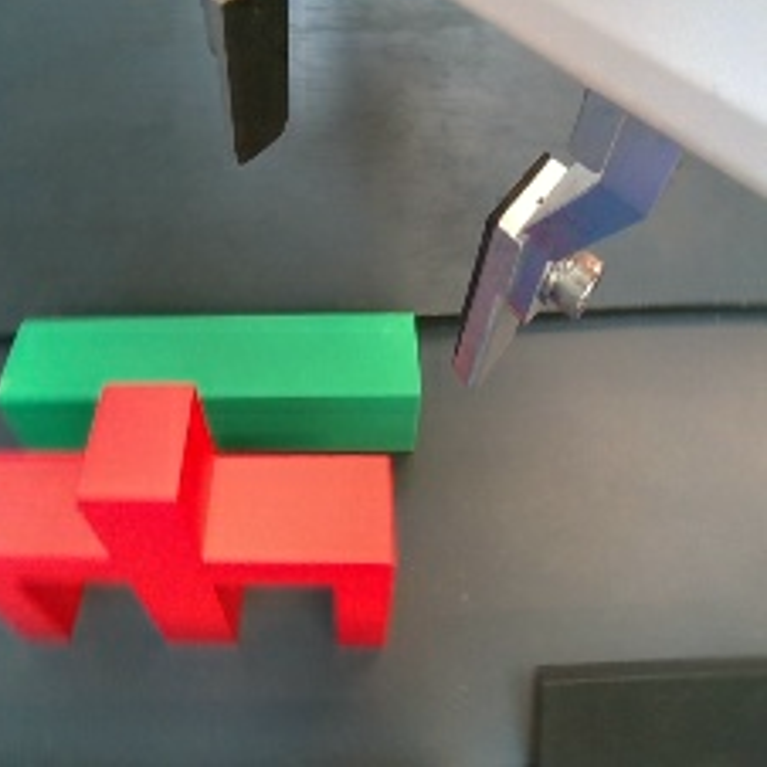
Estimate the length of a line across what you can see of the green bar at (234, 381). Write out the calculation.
True size ≈ 19.7 cm
Edges: (1, 381), (419, 381)
Apparent size = 419 - 1 = 418 px
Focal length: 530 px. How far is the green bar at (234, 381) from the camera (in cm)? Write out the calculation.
Distance from the camera = focal length × true size / apparent size = 530 × 19.7 / 418 = 25.0 cm
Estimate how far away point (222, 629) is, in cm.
21.7
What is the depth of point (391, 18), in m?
0.286
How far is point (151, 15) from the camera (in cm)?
29.1
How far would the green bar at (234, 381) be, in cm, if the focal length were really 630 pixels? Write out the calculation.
Distance from the camera = focal length × true size / apparent size = 630 × 19.7 / 418 = 29.7 cm
